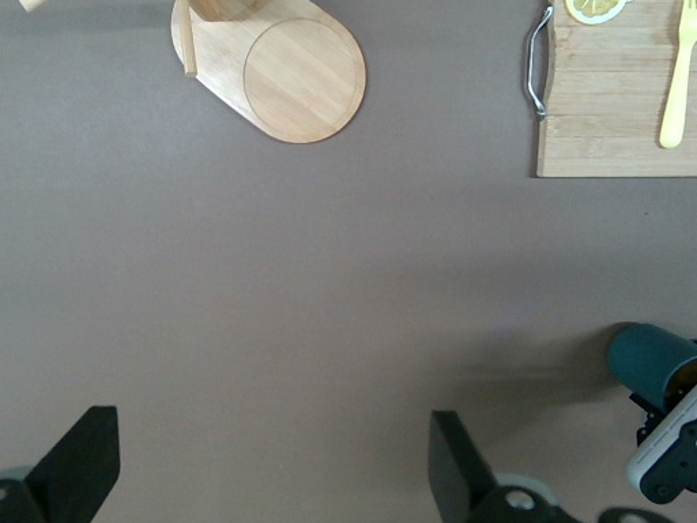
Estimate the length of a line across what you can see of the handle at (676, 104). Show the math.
Physical span ≈ 10.1 cm
Endpoints: (669, 147), (686, 46)
Apparent span = sqrt((686 - 669)^2 + (147 - 46)^2) = 102 px
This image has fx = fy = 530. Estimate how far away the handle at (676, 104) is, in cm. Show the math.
Depth = focal length * physical span / apparent span = 530 * 10.1 / 102 = 52.5 cm
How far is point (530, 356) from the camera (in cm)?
61.8
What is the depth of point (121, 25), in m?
0.56
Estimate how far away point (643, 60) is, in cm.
54.3
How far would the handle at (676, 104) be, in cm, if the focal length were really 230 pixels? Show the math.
Depth = focal length * physical span / apparent span = 230 * 10.1 / 102 = 22.8 cm
